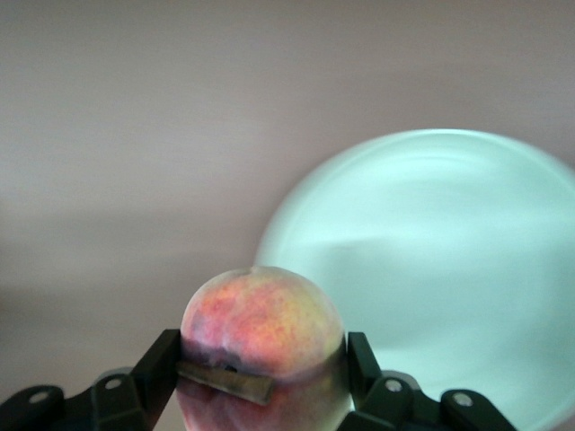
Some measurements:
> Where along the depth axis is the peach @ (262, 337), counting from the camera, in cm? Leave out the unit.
12.1
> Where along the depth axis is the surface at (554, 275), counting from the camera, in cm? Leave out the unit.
24.0
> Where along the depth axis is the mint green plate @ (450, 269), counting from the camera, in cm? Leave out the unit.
25.1
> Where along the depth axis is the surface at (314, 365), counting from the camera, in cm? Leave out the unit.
12.4
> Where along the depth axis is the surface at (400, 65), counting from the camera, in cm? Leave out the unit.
24.0
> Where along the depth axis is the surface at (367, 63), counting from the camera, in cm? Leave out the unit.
24.3
